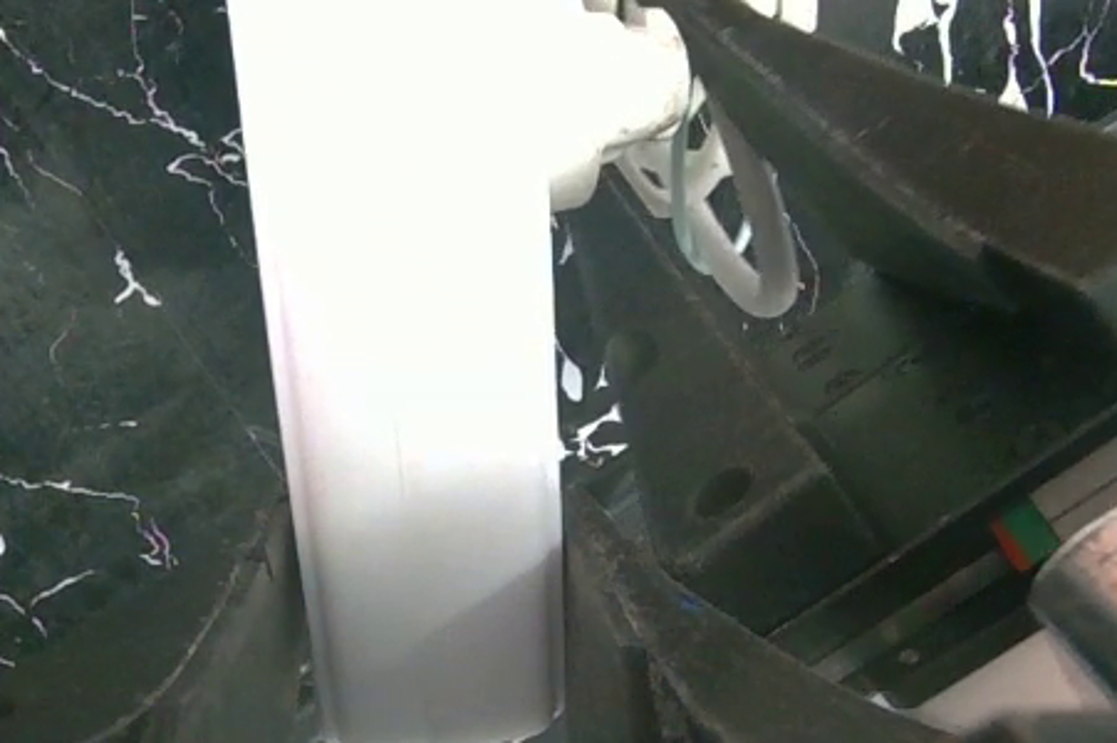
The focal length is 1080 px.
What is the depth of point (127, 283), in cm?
23.8
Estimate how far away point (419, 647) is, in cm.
12.7
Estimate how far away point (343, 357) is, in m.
0.115
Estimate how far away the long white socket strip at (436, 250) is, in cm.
11.3
